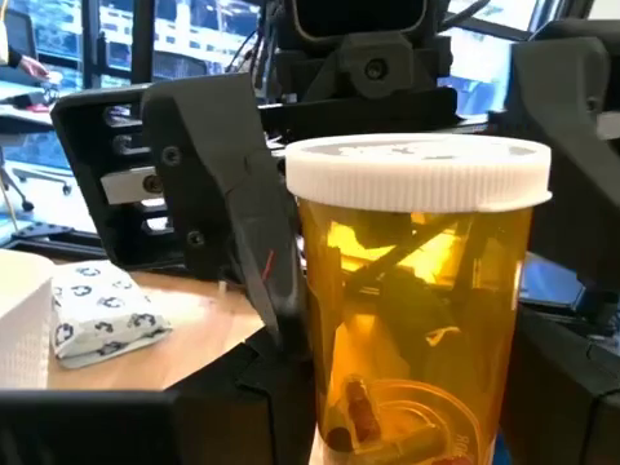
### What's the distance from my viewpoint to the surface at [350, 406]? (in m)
Roughly 0.078 m.

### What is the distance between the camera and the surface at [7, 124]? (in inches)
Roughly 74.1 in.

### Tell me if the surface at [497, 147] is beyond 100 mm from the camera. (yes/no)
No.

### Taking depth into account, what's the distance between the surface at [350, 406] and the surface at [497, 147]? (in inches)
Roughly 2.2 in.

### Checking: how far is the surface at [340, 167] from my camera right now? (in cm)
Roughly 6.6 cm.

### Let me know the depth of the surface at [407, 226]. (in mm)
Roughly 68 mm.

